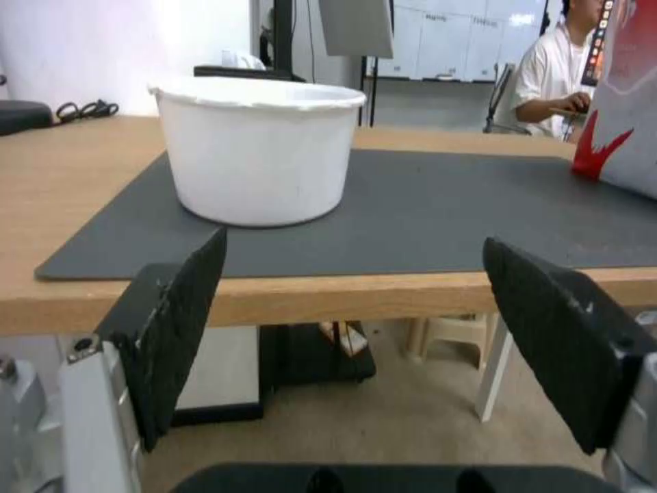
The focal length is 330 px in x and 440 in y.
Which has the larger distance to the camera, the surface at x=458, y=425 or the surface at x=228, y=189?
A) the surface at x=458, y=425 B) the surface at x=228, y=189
A

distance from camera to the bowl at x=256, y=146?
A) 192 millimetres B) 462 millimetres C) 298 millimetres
C

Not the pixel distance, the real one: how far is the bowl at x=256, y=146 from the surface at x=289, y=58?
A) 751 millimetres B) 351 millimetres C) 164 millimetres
A

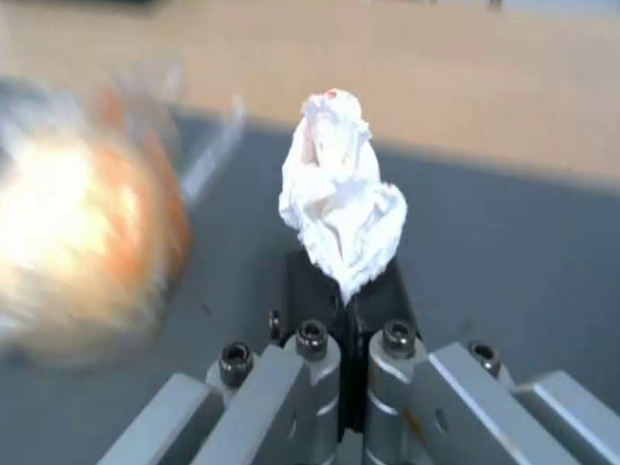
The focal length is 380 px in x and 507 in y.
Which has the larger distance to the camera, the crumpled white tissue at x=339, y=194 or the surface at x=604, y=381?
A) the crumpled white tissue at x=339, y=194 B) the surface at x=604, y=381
B

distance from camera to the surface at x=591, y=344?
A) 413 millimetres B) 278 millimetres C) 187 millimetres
C

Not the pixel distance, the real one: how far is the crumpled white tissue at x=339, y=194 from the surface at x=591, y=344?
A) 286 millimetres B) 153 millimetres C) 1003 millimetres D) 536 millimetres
B

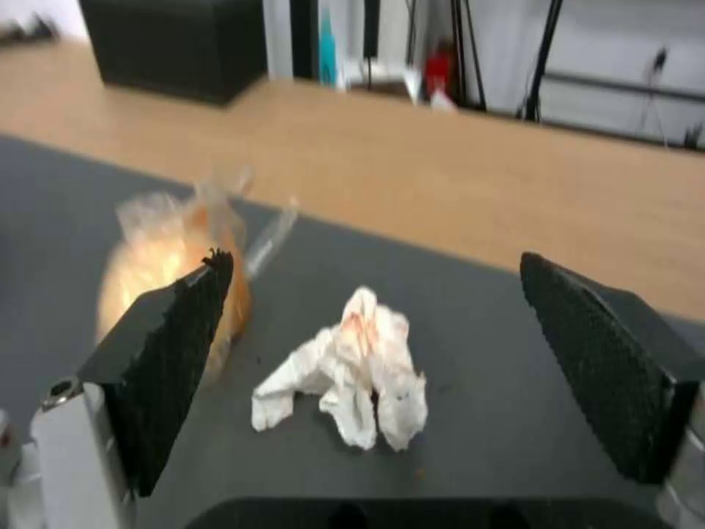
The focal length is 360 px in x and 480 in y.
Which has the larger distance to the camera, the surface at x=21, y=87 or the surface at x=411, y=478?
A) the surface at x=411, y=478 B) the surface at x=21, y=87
B

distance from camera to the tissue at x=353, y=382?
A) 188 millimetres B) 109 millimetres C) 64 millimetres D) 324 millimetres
A

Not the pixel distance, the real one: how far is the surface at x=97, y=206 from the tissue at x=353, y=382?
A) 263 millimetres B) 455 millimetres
A

